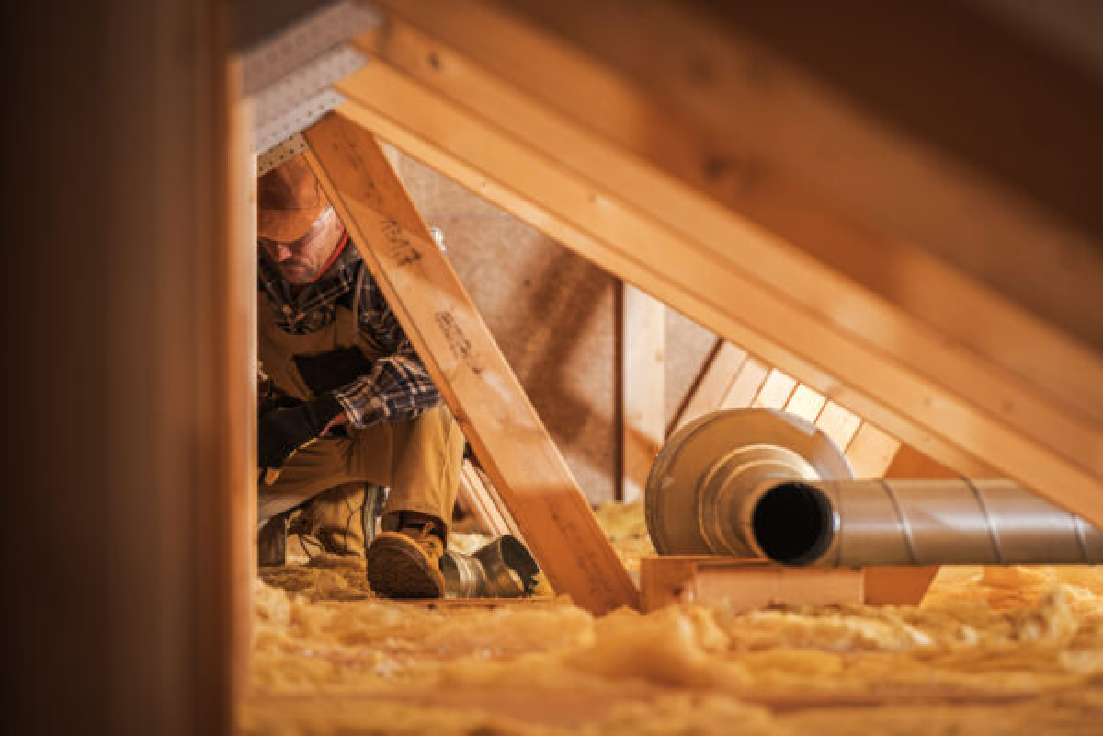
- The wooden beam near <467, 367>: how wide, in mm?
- About 123 millimeters, judging by the image.
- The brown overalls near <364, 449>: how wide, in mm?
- About 480 millimeters, judging by the image.
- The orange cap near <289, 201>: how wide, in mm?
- About 188 millimeters, judging by the image.
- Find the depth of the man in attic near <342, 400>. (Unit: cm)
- Somewhere near 308.2 centimeters.
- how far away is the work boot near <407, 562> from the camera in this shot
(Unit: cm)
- Maybe 283.2 centimeters.
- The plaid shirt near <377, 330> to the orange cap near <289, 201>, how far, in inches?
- Just about 13.3 inches.
